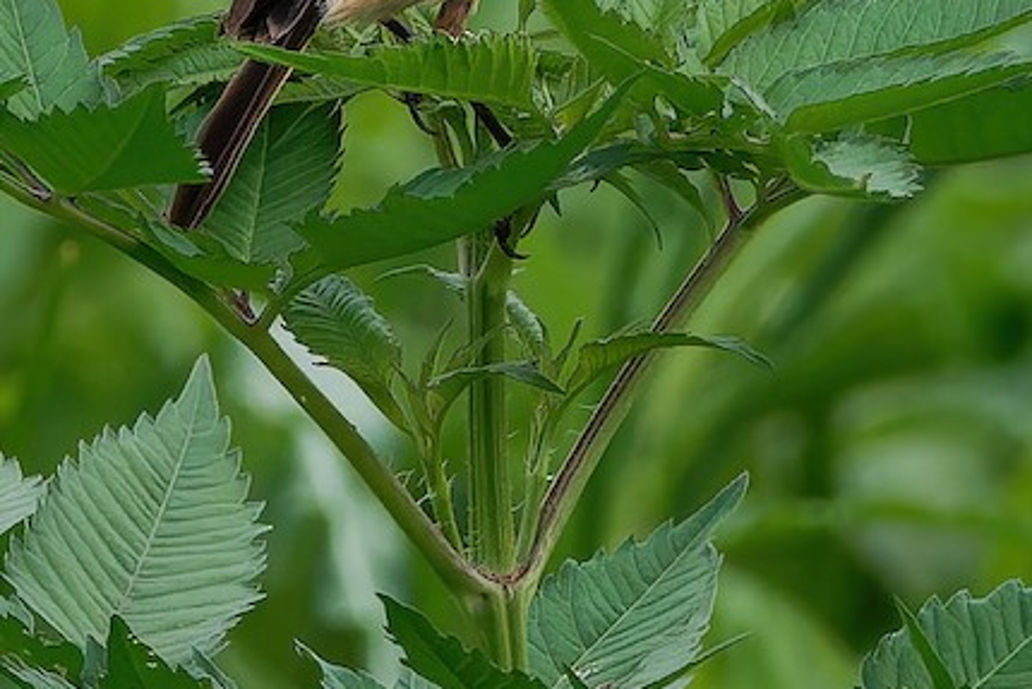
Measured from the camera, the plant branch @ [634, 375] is 0.76 metres away.
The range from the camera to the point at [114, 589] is 0.78 metres.
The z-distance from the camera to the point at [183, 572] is 0.79 metres.
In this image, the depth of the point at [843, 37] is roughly 0.73 metres.
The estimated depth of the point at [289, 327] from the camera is 0.75 metres.
